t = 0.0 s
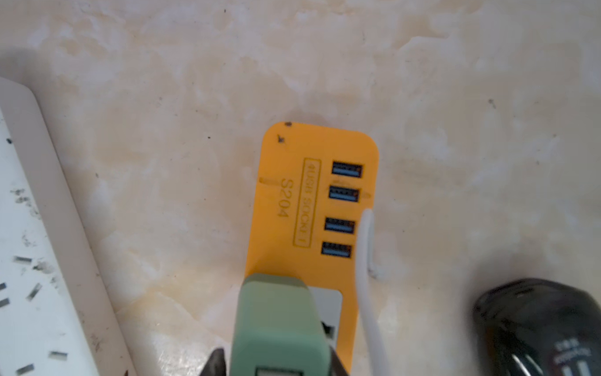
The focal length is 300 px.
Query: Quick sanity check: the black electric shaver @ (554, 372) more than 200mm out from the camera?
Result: nope
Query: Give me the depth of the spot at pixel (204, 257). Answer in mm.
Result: 148
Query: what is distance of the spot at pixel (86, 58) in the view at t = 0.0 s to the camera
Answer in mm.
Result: 144
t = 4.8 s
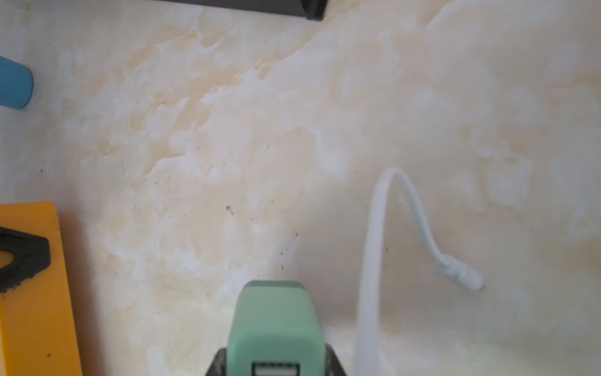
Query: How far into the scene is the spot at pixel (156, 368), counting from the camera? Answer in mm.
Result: 151
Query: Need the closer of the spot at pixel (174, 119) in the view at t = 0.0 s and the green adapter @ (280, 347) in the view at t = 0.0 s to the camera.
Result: green adapter @ (280, 347) in the view at t = 0.0 s
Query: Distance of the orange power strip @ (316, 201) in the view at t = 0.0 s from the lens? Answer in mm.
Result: 124
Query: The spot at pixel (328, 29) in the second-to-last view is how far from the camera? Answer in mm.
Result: 158
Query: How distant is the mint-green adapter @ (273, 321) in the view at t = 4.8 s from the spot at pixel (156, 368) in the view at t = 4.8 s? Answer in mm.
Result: 117
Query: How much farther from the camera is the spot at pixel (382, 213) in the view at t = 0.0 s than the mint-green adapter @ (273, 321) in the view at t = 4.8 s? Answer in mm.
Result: 81
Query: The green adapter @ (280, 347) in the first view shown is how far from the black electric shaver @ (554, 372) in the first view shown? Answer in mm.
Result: 128
